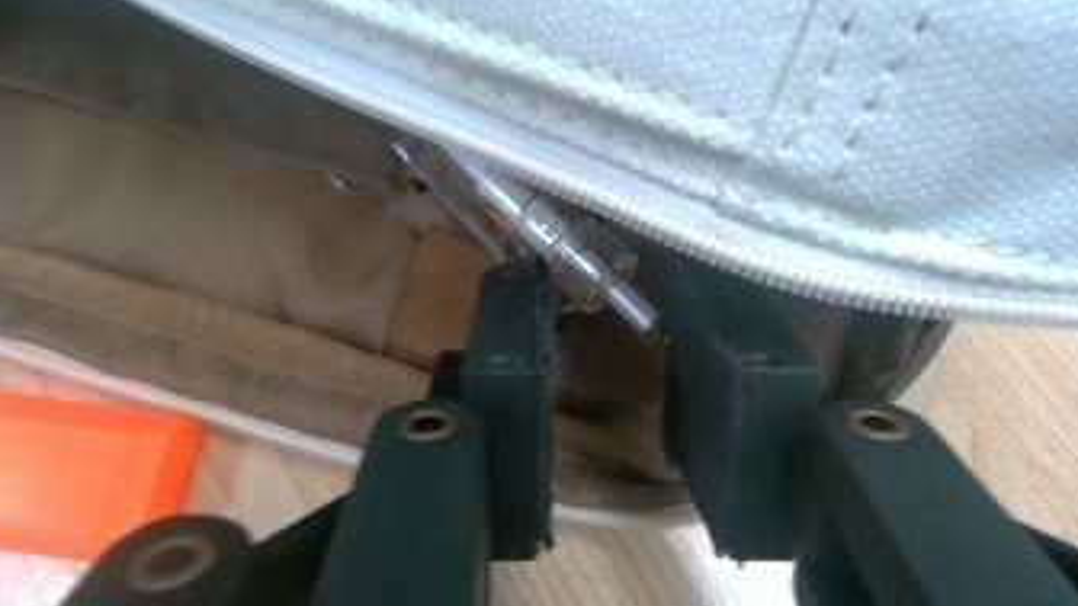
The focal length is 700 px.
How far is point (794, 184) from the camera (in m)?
0.063
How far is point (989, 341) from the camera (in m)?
0.132
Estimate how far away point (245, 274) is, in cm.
13.1
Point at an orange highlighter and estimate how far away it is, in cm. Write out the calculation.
Pixel: (11, 472)
Edge pixels: (15, 551), (36, 398)
Size in pixels = √((36 − 15)² + (551 − 398)²) = 154 px
True size ≈ 2.5 cm
Distance = focal length × true size / size in pixels = 700 × 2.5 / 154 = 11.4 cm
